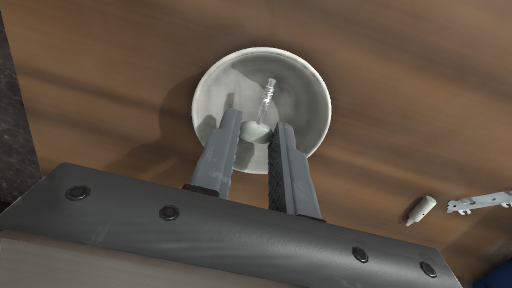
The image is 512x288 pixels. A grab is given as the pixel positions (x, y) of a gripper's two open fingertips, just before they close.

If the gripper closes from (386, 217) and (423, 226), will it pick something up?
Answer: Yes

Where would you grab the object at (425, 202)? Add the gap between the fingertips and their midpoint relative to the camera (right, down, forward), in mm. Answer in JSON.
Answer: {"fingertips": [[401, 206], [430, 214]], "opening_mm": 30, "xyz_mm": [149, 62, 223]}

